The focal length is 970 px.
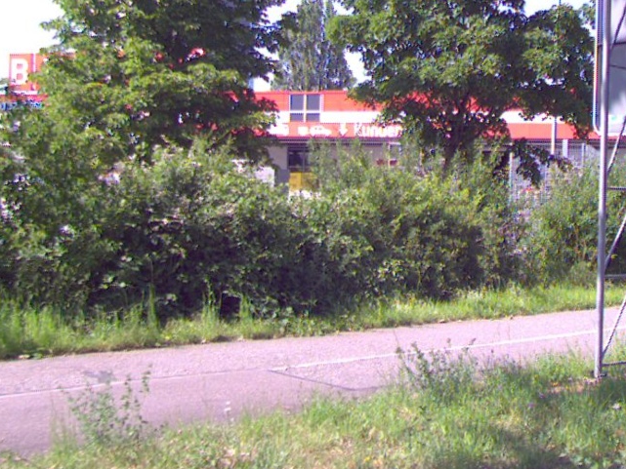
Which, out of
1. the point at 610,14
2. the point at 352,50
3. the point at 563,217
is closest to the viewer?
the point at 610,14

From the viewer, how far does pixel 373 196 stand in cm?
1474

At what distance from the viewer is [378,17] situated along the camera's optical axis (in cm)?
2201

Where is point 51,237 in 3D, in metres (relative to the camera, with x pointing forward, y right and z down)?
(11.81, -3.09, 0.03)

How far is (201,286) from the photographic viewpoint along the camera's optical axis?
1194 cm

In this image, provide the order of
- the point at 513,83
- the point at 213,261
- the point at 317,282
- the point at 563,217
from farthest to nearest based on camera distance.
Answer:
the point at 513,83
the point at 563,217
the point at 317,282
the point at 213,261

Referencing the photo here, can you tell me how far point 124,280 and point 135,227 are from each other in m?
0.68

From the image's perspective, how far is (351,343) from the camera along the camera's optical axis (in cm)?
1048

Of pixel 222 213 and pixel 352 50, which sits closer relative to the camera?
pixel 222 213

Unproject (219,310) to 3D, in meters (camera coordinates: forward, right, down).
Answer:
(11.87, -1.11, 0.88)

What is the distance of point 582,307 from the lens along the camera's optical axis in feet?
49.4

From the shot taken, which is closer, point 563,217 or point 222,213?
point 222,213

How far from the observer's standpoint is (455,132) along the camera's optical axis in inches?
938

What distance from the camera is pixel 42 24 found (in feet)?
64.2

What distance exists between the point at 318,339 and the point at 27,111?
14.1ft

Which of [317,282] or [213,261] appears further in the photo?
[317,282]

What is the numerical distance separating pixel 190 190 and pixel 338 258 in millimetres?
2241

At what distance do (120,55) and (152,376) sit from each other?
12.2 m

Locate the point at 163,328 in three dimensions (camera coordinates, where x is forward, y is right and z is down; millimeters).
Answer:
(11160, -1665, 1016)

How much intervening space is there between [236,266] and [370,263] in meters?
2.61

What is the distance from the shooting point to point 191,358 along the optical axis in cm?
949

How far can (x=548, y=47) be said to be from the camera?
2076 cm

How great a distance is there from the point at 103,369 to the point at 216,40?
13.1m
